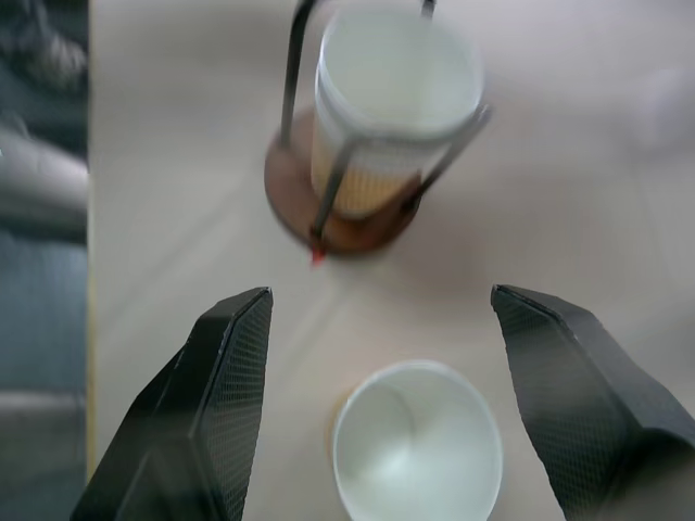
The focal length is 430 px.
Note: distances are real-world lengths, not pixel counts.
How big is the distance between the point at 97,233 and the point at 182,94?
0.11 meters

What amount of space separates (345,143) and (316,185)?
80mm

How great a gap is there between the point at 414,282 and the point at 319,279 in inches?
2.44

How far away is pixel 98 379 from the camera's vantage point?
0.740 feet

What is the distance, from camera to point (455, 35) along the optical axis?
0.600ft

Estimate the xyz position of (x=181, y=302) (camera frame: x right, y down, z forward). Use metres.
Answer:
(-0.092, 0.024, 0.245)

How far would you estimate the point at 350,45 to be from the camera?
182 millimetres

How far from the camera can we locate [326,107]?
0.18 metres

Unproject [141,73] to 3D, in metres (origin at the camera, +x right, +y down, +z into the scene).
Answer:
(-0.131, -0.123, 0.276)

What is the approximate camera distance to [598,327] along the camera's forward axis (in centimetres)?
7.3

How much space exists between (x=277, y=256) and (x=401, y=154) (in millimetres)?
112

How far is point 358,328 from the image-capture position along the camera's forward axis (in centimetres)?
26.4

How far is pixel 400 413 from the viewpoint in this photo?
24.1 cm

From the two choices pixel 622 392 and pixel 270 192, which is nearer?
pixel 622 392

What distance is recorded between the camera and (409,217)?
28.4 centimetres

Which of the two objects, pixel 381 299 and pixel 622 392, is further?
pixel 381 299

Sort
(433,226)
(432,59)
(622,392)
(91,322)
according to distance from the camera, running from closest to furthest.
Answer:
1. (622,392)
2. (432,59)
3. (91,322)
4. (433,226)

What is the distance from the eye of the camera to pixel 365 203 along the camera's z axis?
24.7 cm

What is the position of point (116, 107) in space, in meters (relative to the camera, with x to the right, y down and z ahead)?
(-0.142, -0.096, 0.266)

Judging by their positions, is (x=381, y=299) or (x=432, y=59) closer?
(x=432, y=59)

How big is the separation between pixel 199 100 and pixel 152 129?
0.04 meters

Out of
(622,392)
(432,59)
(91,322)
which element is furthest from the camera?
(91,322)

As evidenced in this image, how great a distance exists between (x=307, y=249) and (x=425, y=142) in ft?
0.39
